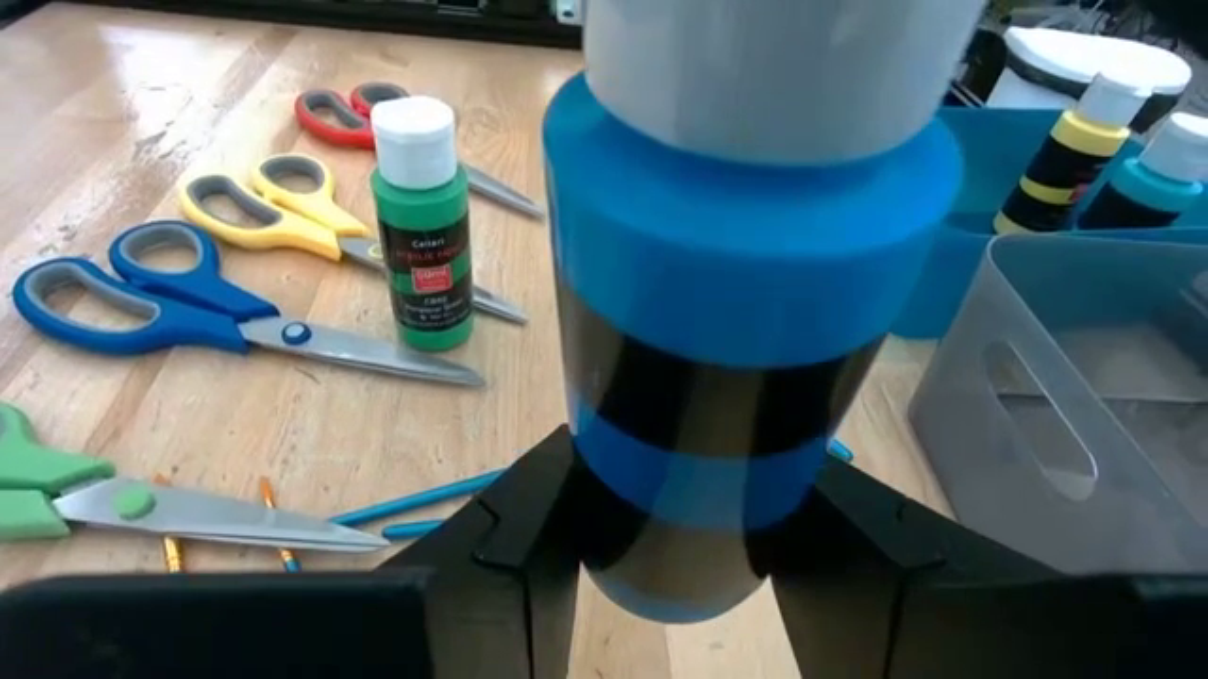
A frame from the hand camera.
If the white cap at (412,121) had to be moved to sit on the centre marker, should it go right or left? right
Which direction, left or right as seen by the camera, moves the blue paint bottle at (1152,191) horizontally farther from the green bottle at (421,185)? right
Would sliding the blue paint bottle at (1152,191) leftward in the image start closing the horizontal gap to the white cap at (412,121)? yes
